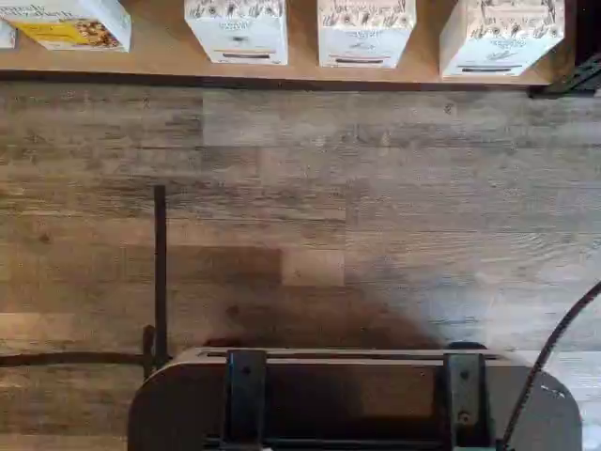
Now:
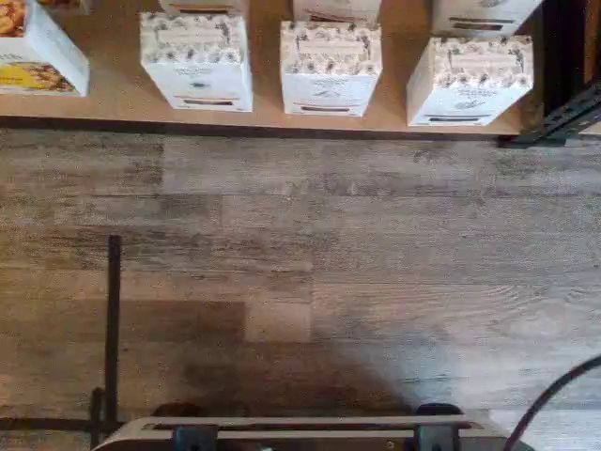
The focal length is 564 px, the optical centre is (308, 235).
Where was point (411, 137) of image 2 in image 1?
[443, 88]
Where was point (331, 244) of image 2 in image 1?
[363, 194]
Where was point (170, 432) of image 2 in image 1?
[223, 358]
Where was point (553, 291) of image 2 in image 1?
[580, 239]
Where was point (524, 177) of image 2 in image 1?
[555, 127]
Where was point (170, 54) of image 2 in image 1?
[212, 9]
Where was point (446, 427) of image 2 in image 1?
[473, 356]
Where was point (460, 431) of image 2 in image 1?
[486, 362]
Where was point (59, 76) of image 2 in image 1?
[106, 32]
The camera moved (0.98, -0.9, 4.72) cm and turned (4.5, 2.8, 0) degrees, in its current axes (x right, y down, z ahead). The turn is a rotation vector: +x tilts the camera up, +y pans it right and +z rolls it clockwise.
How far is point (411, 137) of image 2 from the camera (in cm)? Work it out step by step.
Match in image 1: (443, 88)
Lens distortion: small
Without the rotation = (443, 88) rotated by (-4.5, -2.8, 0) degrees = (412, 136)
Parallax in x = 412 − 411 = 1 px, too small to triangulate
Estimated depth ≈ 93.4 cm
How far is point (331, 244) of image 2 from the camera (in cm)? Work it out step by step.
Match in image 1: (363, 194)
Lens distortion: small
Without the rotation = (363, 194) rotated by (-4.5, -2.8, 0) degrees = (335, 238)
Parallax in y = 238 − 244 = -6 px, too small to triangulate
Estimated depth ≈ 92.0 cm
